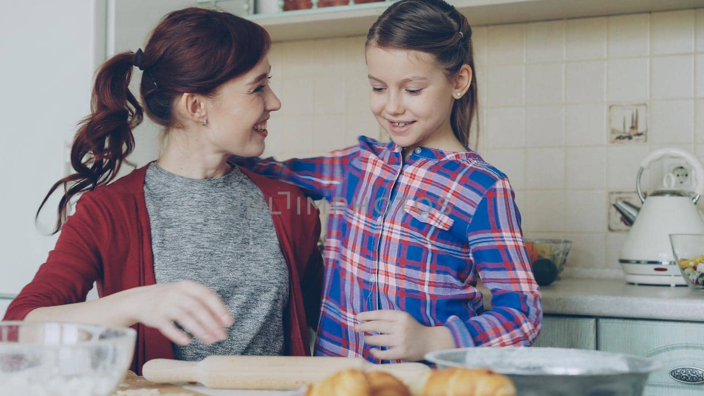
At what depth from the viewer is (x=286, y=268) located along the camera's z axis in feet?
4.25

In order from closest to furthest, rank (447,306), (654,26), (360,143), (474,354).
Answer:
(474,354), (447,306), (360,143), (654,26)

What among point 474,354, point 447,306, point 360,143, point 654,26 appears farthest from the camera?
point 654,26

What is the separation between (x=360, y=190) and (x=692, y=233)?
842 millimetres

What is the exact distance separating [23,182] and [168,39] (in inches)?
29.8

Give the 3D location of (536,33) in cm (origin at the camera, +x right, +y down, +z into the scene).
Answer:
(50, -45, 203)

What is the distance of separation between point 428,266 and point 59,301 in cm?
56

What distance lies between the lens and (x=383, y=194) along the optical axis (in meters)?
1.26

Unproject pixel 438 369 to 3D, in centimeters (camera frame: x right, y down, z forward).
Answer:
(7, 15, 63)

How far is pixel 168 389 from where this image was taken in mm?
827

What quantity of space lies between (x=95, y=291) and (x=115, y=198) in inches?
22.8

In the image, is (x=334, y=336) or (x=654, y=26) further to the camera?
(x=654, y=26)

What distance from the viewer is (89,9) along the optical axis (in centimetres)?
172

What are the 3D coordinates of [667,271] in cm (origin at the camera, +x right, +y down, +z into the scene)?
(72, 17, 171)

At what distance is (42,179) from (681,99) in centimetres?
161

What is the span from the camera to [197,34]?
1257 mm

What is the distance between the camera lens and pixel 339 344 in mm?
1241

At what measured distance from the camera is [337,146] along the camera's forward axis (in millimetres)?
2239

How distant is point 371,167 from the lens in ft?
4.32

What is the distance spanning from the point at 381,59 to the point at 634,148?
103cm

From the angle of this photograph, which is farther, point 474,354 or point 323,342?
point 323,342

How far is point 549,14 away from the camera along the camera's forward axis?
194 cm

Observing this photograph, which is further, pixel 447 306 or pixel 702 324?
pixel 702 324
